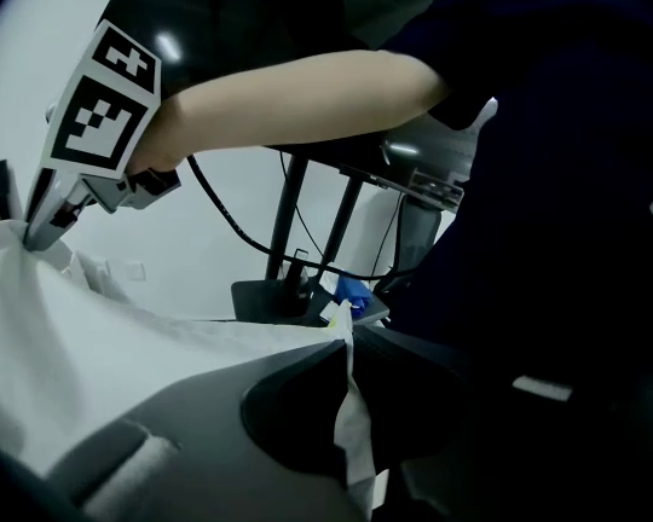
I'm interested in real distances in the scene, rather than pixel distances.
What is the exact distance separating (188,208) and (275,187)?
353 mm

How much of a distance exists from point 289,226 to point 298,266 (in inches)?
4.91

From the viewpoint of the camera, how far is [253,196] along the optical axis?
2.240ft

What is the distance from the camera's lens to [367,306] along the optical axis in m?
0.58

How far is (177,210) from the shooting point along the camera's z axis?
23.20 inches

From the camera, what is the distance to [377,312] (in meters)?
0.58

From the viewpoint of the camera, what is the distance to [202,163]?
1.779 feet

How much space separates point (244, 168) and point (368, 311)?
67.2 cm

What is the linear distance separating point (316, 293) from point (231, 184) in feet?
1.68

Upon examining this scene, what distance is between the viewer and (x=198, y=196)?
0.60 metres

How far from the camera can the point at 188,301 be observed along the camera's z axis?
0.80m

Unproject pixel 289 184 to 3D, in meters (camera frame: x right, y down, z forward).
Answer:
(-0.102, -0.205, 0.462)

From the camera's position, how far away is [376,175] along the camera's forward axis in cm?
38.9

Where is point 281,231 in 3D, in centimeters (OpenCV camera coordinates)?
(-13.4, -8.6, 52.6)

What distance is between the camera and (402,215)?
833 millimetres

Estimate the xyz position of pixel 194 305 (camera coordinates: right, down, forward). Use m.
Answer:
(-0.664, 0.231, 0.823)
